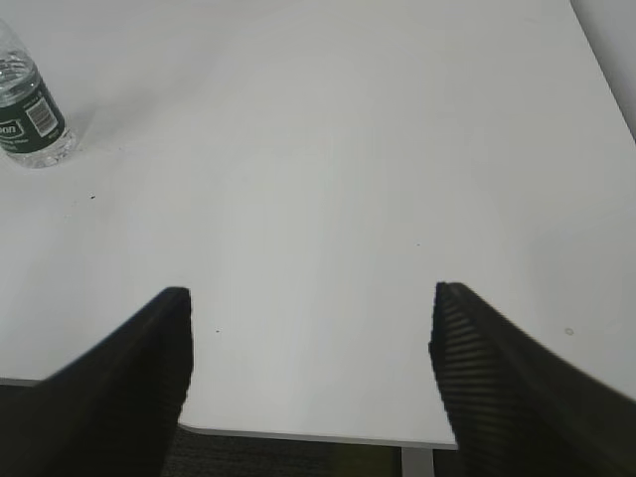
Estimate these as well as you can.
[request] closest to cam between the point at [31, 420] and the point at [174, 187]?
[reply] Should be the point at [31, 420].
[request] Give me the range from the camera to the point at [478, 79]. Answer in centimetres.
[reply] Somewhere near 54.7 centimeters.
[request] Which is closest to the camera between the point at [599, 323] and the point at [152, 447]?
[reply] I'd say the point at [152, 447].
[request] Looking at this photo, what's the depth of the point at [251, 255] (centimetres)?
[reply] Looks like 40.5 centimeters.
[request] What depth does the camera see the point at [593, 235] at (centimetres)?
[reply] Roughly 42.3 centimeters from the viewpoint.
